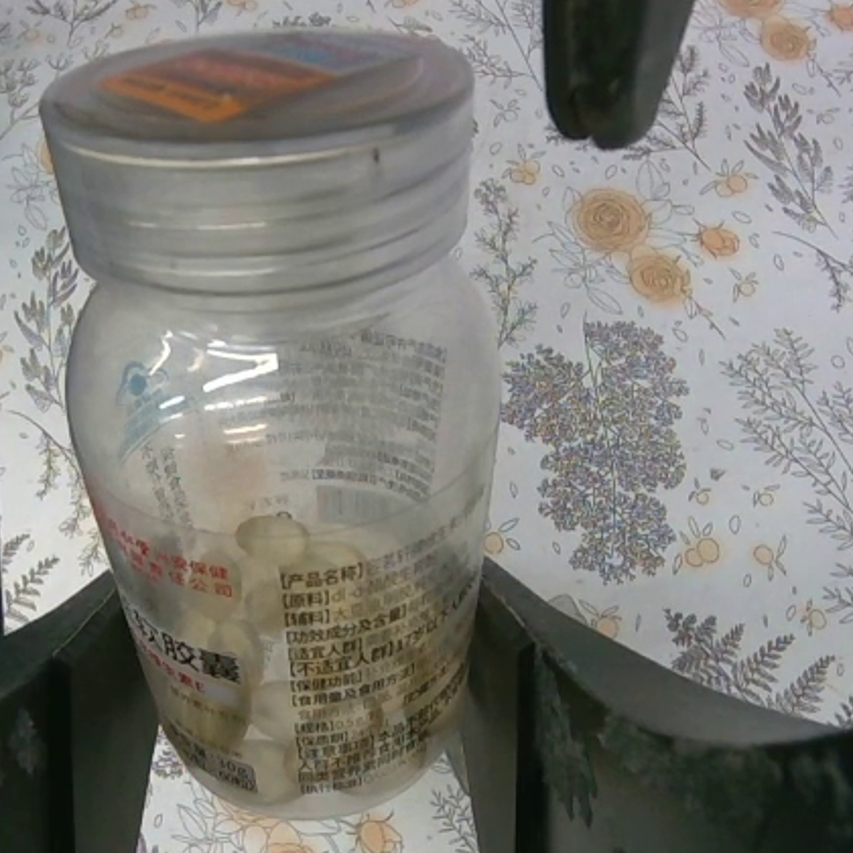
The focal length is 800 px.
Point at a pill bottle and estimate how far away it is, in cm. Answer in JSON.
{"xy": [285, 364], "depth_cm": 7.1}
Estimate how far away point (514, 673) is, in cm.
9.8
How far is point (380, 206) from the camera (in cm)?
6.4
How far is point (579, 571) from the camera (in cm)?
36.0
